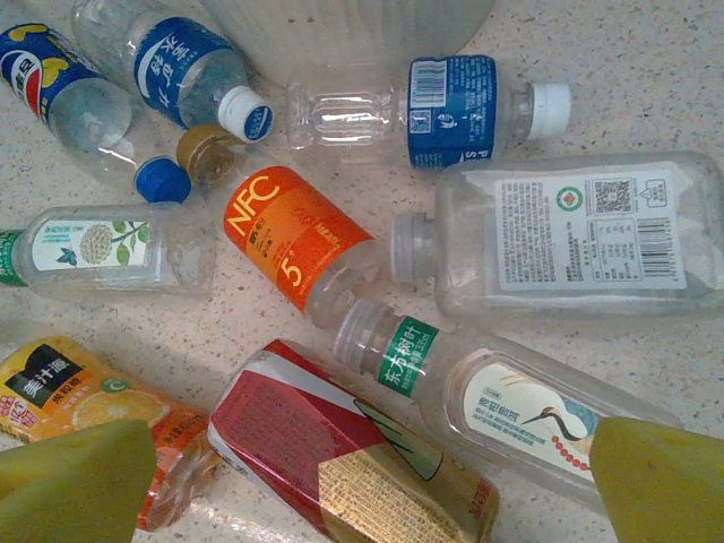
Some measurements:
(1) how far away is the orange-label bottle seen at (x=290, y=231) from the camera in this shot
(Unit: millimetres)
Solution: 230 mm
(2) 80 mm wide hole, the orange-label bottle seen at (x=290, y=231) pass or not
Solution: yes
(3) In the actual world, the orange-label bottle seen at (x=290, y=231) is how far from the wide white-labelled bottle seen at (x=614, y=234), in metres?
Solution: 0.162 m
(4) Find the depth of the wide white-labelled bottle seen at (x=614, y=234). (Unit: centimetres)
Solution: 21.5 cm
